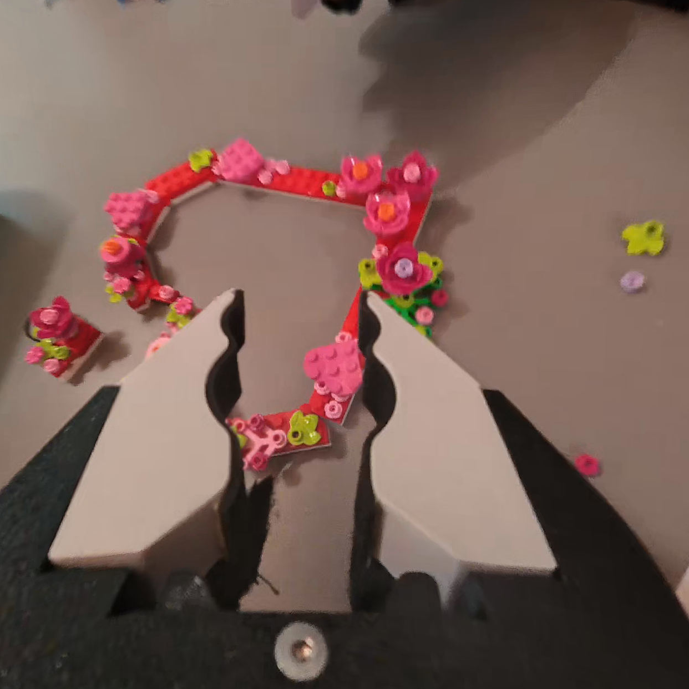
Distance of the pink flower located at [58, 329] from the lens?
Answer: 20.8 cm
Tell me if the spot at [109, 109] is farther away than the lilac stud located at [632, 282].
Answer: yes
Depth reading at the spot at [611, 298]?
Answer: 20.6 cm
The lime leaf located at [643, 237] or the spot at [163, 389], which one's closer?
Answer: the spot at [163, 389]
Any idea how far the spot at [163, 389] is from the lilac stud located at [632, 282]?
Answer: 20.0 cm
From where this photo was taken, how far away is the spot at [382, 537]?
Answer: 7.3 cm
